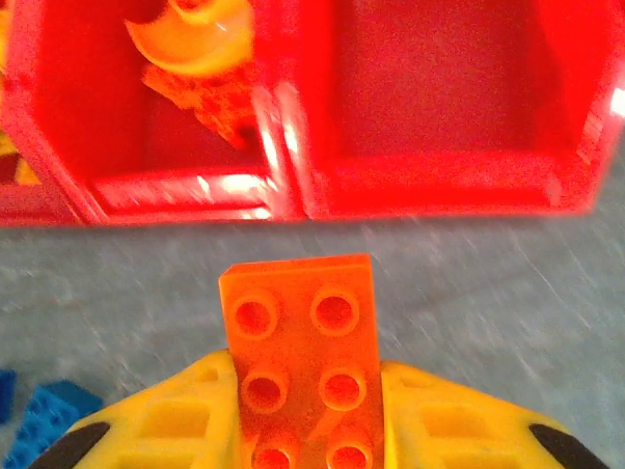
the surface at (x=478, y=52) z-depth ... 209 millimeters.
distance camera to the orange brick seen at (x=305, y=377) ... 84 millimeters.
which farther the surface at (x=54, y=405) vs the surface at (x=353, y=212) ... The surface at (x=54, y=405).
distance camera to the arch seen at (x=194, y=34) ... 214 millimeters.
viewer distance to the surface at (x=333, y=48) ... 220 millimeters.
the surface at (x=333, y=48) to the arch seen at (x=194, y=34) dist ... 75 millimeters.
